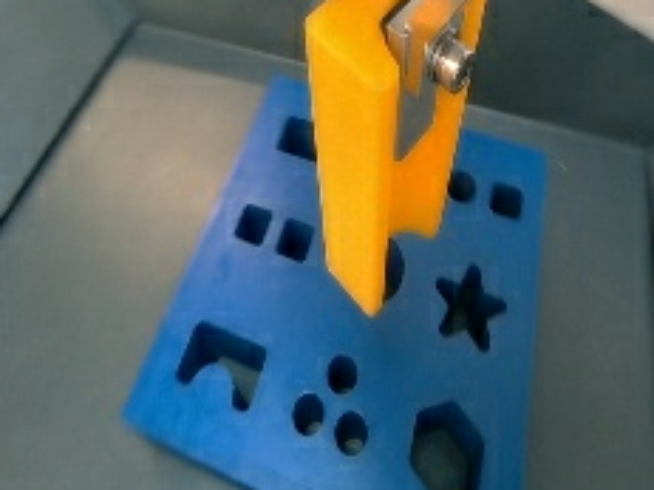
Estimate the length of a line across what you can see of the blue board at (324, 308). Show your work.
Real span: about 22.5 cm
Opposite edges: (192, 264), (530, 377)
Apparent span = sqrt((530 - 192)^2 + (377 - 264)^2) = 356 px
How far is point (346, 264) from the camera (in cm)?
17.9
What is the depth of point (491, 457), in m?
0.245
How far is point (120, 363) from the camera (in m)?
0.325
